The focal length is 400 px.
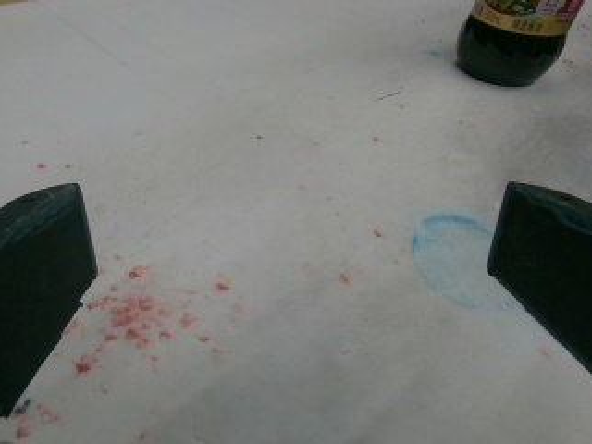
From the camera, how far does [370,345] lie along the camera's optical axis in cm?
13.7

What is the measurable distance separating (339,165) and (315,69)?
107mm

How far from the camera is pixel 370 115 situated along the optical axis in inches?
9.46

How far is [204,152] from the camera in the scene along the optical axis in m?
0.20

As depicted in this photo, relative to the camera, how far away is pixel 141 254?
0.501 feet

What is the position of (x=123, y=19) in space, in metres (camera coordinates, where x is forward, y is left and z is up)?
(0.313, 0.139, 0.163)

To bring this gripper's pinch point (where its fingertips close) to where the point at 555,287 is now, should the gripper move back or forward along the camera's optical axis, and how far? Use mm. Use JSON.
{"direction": "back", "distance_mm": 34}

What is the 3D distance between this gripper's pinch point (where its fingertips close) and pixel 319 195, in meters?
0.08

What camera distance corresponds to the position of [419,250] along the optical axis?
16.8 cm

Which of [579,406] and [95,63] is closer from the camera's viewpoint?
[579,406]

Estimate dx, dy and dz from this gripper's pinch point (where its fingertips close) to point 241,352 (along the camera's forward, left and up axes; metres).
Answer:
(0.022, 0.016, -0.047)

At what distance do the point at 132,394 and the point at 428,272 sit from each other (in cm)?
11.5

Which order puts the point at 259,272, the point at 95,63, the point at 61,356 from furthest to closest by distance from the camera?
the point at 95,63 > the point at 259,272 > the point at 61,356

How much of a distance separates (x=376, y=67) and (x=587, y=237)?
247mm

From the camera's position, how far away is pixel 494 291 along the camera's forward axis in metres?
0.16

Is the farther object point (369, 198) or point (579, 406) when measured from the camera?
point (369, 198)

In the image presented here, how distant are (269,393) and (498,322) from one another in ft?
0.28

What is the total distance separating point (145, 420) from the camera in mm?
113

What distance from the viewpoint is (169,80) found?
0.817 ft

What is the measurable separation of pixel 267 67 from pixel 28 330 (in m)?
0.24

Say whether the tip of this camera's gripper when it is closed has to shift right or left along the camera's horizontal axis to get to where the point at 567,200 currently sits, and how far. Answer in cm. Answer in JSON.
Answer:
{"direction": "right", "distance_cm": 5.0}

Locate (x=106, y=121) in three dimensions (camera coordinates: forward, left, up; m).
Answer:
(0.212, 0.103, 0.055)

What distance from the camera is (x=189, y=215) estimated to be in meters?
0.17

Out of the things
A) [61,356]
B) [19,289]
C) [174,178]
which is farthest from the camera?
[174,178]

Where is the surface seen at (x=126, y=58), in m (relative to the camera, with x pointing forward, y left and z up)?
(0.265, 0.115, 0.111)

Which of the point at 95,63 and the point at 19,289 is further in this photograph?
the point at 95,63

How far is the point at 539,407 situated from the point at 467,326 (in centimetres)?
3.1
